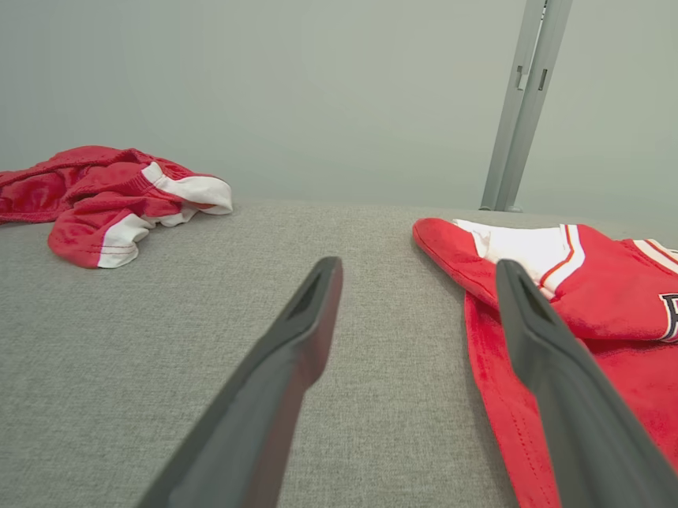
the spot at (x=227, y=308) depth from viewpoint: 10.9 inches.
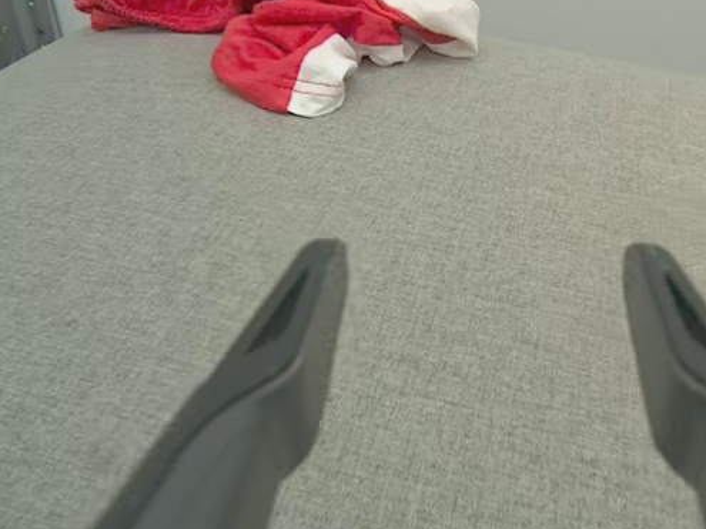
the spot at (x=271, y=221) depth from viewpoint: 10.7 inches.
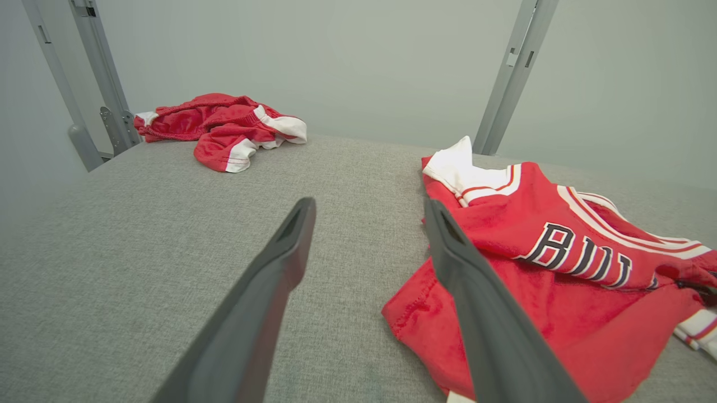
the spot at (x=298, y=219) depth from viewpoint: 3.6 inches.
